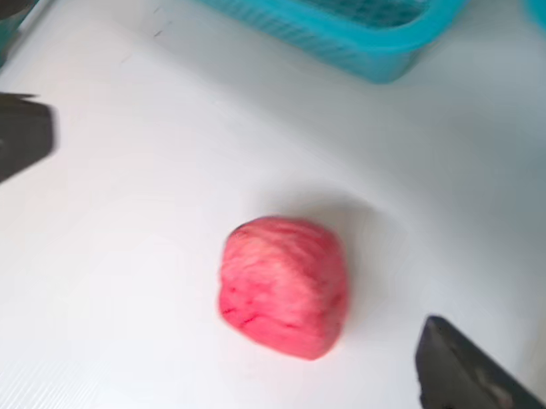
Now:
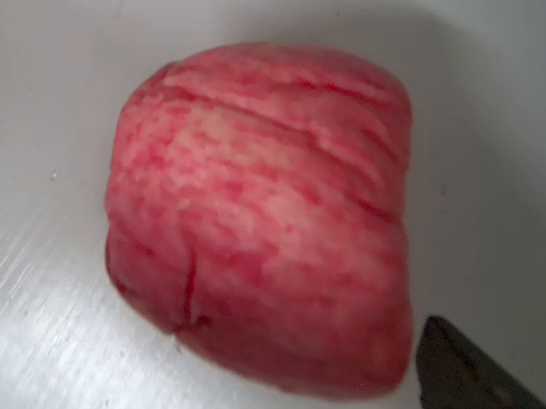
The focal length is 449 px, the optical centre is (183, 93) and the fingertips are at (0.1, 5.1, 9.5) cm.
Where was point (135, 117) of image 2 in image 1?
[231, 240]
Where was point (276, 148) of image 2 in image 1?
[275, 249]
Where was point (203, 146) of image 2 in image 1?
[254, 249]
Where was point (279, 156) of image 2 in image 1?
[276, 251]
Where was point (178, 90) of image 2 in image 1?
[246, 231]
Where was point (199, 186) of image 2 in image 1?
[253, 262]
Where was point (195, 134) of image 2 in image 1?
[251, 245]
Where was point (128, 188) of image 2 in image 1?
[228, 266]
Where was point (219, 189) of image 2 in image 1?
[259, 263]
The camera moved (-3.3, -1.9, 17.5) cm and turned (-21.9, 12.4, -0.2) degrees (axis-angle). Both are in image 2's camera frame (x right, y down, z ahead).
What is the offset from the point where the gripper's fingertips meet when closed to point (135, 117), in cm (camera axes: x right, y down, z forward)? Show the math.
In image 1: (231, 240)
Lens distortion: small, but non-square pixels can throw off triangulation
Estimated depth ~ 10.7 cm
Right of the camera = (x - centre x) * depth / focal length = (135 - 183) * 10.7 / 449 = -1.1 cm
Down from the camera = (y - centre y) * depth / focal length = (117 - 93) * 10.7 / 449 = 0.6 cm
Offset = (right, down, depth) - fingertips = (-1.1, 0.6, 10.7) - (0.1, 5.1, 9.5) = (-1.2, -4.5, 1.2) cm
Is that point where the fingertips would close? no
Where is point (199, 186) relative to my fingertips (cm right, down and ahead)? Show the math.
In image 1: (253, 262)
Lens distortion: small, but non-square pixels can throw off triangulation
Estimated depth ~ 9.6 cm
Right of the camera = (x - centre x) * depth / focal length = (199 - 183) * 9.6 / 449 = 0.3 cm
Down from the camera = (y - centre y) * depth / focal length = (186 - 93) * 9.6 / 449 = 2.0 cm
Offset = (right, down, depth) - fingertips = (0.3, 2.0, 9.6) - (0.1, 5.1, 9.5) = (0.2, -3.1, 0.1) cm
Is that point where the fingertips would close? no
